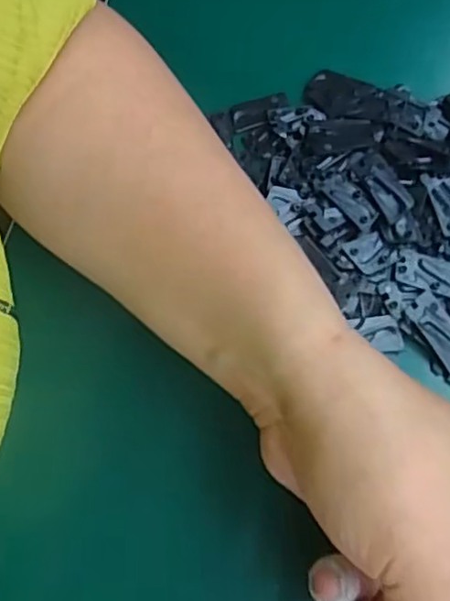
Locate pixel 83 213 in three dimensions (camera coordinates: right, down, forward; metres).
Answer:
(-0.057, -0.037, 0.254)

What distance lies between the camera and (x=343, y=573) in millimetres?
247

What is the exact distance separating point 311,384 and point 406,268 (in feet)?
0.35

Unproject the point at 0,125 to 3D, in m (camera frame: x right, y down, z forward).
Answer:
(-0.090, -0.071, 0.243)

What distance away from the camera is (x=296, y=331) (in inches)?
8.96

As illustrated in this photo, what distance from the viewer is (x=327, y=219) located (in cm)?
30.3

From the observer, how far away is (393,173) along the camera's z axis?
31.1 centimetres

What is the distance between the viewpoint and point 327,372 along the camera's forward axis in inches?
8.80

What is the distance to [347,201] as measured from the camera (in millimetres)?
307

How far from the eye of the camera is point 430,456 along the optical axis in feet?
0.70

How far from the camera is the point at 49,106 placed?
0.831 feet

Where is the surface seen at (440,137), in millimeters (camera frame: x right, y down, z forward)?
(114, -89, 332)

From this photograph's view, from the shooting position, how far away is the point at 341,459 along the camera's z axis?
8.56 inches
